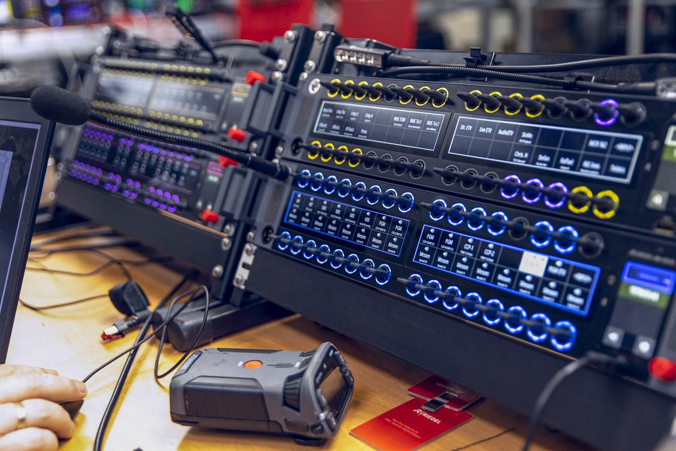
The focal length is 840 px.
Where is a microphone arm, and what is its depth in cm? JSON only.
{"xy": [197, 144], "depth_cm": 77.2}
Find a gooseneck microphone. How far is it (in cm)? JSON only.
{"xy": [83, 112], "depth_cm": 71.3}
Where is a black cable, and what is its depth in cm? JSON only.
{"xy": [500, 75], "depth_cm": 74.4}
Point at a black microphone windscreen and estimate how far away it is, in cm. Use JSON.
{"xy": [59, 105], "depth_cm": 69.6}
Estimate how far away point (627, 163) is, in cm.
63.8
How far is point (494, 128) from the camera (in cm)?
70.9
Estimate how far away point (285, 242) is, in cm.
81.7
